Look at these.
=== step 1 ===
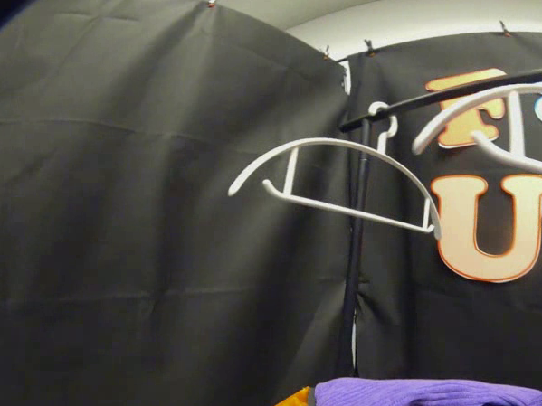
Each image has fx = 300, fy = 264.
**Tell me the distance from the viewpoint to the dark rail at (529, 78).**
18.8 cm

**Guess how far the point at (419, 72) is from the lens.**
80.7 cm

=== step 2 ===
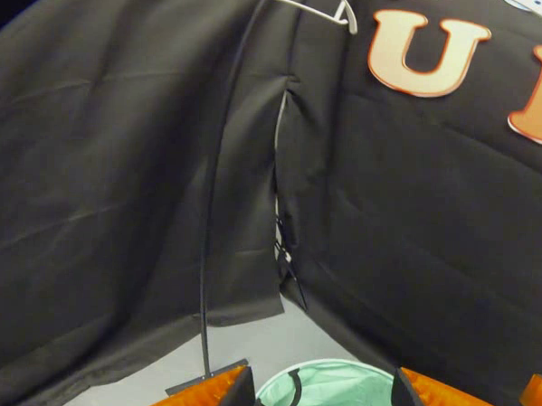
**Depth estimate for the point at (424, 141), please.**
65.1 cm

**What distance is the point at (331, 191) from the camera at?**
88.4 cm

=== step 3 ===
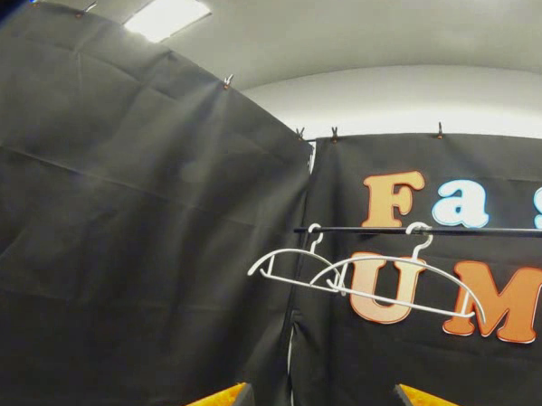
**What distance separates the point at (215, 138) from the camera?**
109.5 cm

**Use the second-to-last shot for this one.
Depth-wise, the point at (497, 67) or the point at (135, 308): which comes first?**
the point at (497, 67)

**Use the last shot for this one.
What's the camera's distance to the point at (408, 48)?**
193.7 cm

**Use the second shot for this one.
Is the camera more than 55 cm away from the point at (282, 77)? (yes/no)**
yes

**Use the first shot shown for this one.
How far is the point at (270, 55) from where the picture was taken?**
82.2 cm

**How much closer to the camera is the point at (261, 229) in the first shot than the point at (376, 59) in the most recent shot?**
150.0 cm

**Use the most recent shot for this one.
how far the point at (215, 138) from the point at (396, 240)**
83.3 cm

